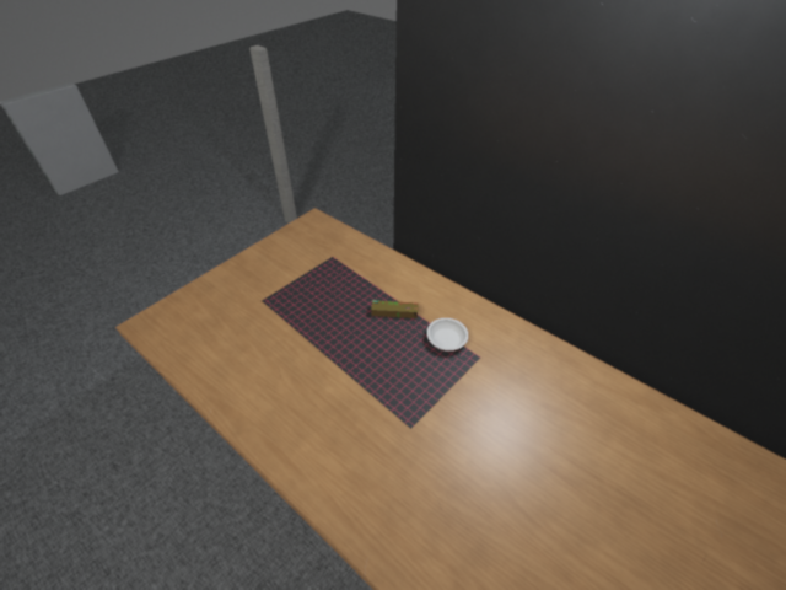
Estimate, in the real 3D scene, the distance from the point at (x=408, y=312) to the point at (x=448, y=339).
Approx. 10 centimeters
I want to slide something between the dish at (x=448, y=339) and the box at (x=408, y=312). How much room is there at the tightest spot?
Approx. 4 centimeters
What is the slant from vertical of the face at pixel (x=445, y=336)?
Approx. 89°
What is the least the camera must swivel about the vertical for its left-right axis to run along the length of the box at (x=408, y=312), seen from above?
Approx. 4°
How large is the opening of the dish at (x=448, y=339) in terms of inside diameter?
Approx. 7 centimeters
